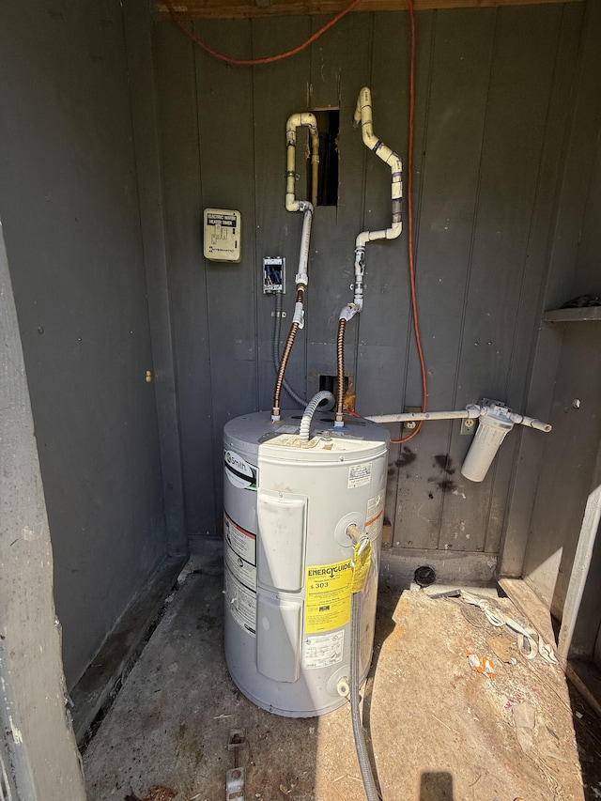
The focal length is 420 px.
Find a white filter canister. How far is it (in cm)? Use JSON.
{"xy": [485, 444], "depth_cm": 156.8}
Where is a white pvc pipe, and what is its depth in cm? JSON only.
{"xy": [394, 192], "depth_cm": 143.6}
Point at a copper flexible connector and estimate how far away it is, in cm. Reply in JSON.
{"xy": [285, 356], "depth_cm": 128.1}
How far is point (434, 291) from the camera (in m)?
1.58
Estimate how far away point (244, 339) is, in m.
1.68
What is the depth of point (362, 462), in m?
1.10
